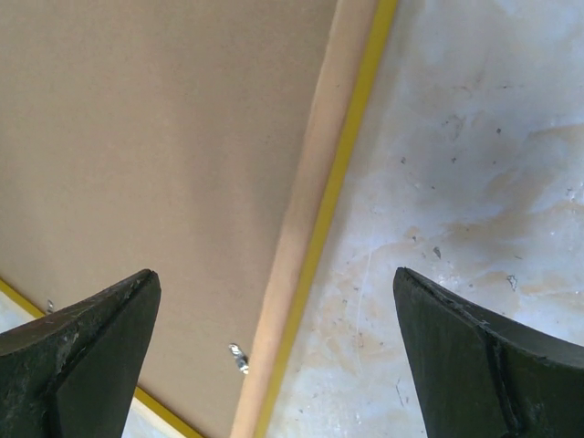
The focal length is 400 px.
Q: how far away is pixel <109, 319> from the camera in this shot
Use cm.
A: Approximately 10.4 centimeters
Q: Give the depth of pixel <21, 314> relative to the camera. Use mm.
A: Approximately 367 millimeters
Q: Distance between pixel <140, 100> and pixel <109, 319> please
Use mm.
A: Approximately 157 millimeters
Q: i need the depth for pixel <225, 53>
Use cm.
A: Approximately 18.7 centimeters
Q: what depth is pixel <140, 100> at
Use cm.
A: Approximately 22.3 centimeters
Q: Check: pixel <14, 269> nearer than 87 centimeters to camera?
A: Yes
